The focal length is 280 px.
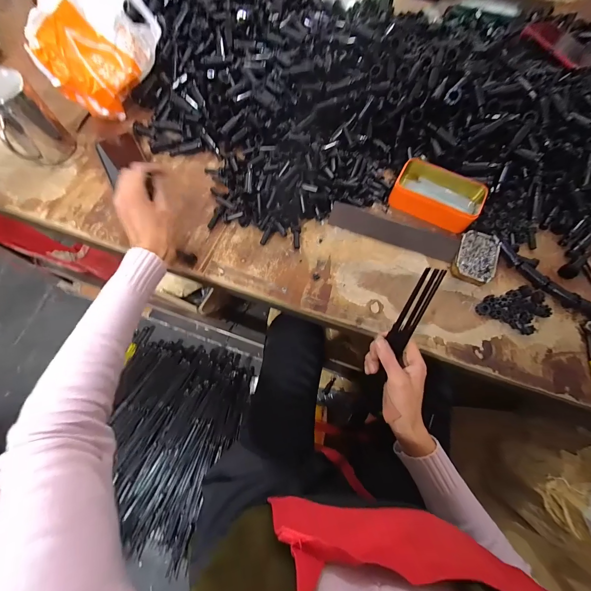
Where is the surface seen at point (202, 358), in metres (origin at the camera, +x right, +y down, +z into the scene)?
(-0.345, 0.234, 1.046)

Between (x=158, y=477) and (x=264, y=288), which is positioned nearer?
(x=264, y=288)

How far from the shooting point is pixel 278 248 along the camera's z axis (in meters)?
0.48

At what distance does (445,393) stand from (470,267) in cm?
21.3

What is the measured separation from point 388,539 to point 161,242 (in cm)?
41.4

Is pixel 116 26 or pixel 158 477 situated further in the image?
pixel 158 477

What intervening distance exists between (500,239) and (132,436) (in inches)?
44.34

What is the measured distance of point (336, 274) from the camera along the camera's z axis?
466 mm

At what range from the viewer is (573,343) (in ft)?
1.40

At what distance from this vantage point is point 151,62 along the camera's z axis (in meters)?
0.53

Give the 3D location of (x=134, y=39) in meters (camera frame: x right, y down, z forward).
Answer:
(-0.277, -0.441, 0.487)

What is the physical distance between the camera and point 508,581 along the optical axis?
229 mm

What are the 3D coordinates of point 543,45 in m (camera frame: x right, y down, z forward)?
(0.500, -0.503, 0.569)

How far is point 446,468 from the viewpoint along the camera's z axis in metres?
0.36

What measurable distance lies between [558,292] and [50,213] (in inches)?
33.06

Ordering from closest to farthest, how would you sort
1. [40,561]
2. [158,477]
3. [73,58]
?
1. [40,561]
2. [73,58]
3. [158,477]

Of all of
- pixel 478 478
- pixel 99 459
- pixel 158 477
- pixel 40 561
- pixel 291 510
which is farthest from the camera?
pixel 158 477

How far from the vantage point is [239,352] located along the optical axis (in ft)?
3.73

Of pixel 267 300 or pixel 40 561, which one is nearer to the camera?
pixel 40 561

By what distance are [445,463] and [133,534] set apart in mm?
957

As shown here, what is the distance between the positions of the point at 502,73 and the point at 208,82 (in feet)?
1.79

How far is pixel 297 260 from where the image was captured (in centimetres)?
47.5

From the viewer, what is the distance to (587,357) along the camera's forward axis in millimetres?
417
